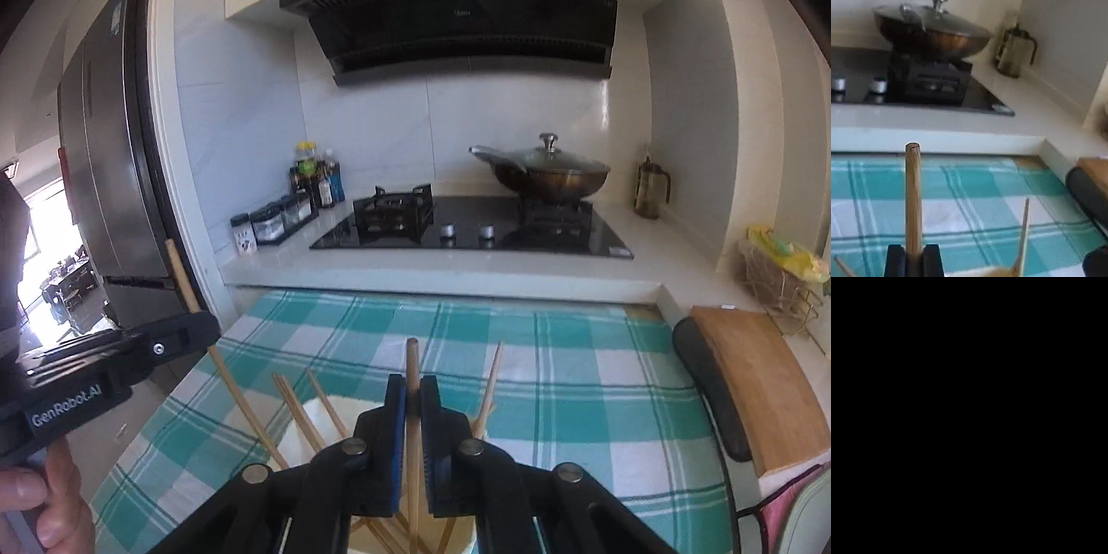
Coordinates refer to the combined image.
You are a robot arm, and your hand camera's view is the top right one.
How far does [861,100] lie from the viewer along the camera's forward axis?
2.089ft

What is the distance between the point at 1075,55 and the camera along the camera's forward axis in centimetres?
96.2

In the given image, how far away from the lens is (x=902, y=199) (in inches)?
19.93

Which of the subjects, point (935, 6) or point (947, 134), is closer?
point (947, 134)

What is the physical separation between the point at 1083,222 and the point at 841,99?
0.541 m

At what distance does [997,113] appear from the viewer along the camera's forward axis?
79.1 centimetres

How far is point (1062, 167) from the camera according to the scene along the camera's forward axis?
27.55 inches

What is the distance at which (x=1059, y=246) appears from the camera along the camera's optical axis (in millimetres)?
522

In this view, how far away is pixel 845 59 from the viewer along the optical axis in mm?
845

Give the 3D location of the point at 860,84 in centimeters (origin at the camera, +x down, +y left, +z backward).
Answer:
(-12.7, 24.5, -71.4)

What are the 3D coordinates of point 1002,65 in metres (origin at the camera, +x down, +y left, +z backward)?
(-0.268, -0.126, -1.175)

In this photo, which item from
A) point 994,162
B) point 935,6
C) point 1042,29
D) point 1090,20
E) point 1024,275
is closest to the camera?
point 1024,275

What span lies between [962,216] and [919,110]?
0.878 feet

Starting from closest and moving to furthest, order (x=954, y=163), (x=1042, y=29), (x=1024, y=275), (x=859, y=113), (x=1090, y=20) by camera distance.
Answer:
1. (x=1024, y=275)
2. (x=859, y=113)
3. (x=954, y=163)
4. (x=1090, y=20)
5. (x=1042, y=29)

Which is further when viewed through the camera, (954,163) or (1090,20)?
(1090,20)

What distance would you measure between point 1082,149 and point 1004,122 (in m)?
0.203

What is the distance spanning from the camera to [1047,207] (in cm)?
61.0

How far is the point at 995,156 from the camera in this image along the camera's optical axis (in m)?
0.715

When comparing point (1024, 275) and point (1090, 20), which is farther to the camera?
point (1090, 20)

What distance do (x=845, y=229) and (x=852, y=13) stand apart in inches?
31.43

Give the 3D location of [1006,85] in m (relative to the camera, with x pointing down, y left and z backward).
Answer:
(-0.169, -0.121, -1.038)

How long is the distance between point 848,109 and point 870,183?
17.5cm

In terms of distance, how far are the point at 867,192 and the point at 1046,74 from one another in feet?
2.575
